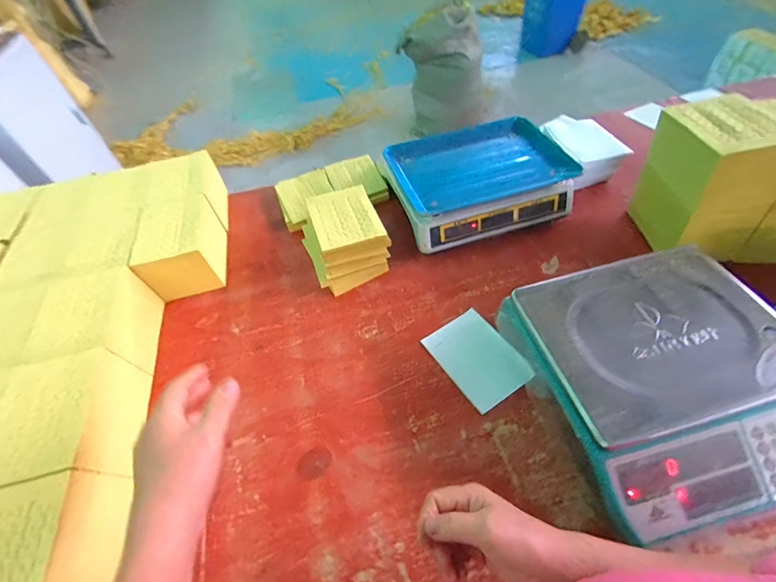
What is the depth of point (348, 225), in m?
0.665
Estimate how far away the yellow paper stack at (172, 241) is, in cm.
71.6
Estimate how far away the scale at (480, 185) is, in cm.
76.5
